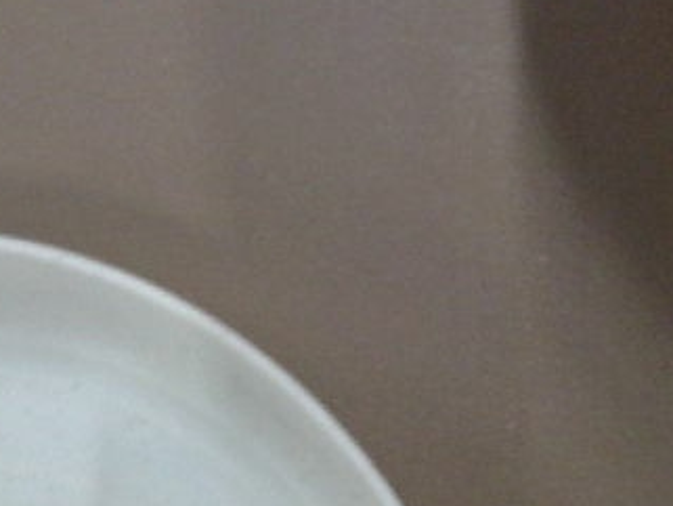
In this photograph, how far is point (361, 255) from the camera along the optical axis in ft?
0.548

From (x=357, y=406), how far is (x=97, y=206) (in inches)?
2.32

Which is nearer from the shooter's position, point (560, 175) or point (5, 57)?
point (560, 175)

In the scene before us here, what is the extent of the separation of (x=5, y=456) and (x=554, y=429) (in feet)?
0.305

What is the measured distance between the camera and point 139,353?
6.39 inches

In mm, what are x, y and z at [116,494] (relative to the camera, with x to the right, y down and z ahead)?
(-37, 40, 164)

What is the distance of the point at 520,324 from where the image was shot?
0.526 ft

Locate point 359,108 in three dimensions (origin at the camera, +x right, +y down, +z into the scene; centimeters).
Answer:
(0.4, -2.5, 16.9)

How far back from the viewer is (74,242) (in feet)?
0.585

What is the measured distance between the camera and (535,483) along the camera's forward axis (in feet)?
0.518

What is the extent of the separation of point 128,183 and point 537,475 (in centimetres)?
8.8

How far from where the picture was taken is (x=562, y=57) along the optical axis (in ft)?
0.530

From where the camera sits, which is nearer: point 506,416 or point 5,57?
point 506,416

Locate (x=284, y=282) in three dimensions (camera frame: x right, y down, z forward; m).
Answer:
(-0.009, 0.005, 0.170)

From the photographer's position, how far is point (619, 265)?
0.516 feet

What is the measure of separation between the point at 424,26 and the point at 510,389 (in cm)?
6.3

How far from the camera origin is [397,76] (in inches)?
6.60

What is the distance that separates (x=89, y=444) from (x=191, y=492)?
0.019 m

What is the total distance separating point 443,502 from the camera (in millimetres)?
161
